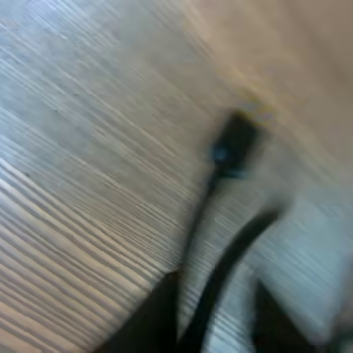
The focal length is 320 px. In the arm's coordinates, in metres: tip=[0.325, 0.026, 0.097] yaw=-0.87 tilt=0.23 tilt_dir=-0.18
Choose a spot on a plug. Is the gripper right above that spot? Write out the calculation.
Plug: pixel (234, 148)
Spot straight below the gripper: (183, 176)
Offset right in the image ≈ 0.033 m
Offset up in the image ≈ 0.017 m
Image right, in the arm's axes = (cos(yaw), sin(yaw)) = (cos(-0.87), sin(-0.87)) = (0.645, -0.764)
Image up, in the arm's axes = (-sin(yaw), cos(yaw)) = (0.764, 0.645)
Move = offset right · image right + offset up · image up = 0.033 · (0.645, -0.764) + 0.017 · (0.764, 0.645) = (0.034, -0.014) m
New position = tip + move = (0.325, 0.026) + (0.034, -0.014) = (0.359, 0.012) m
Length of the move = √(0.034² + (-0.014)²) = 0.037 m
Lined up (within 0.02 m)? 0.037 ≥ 0.02, so no
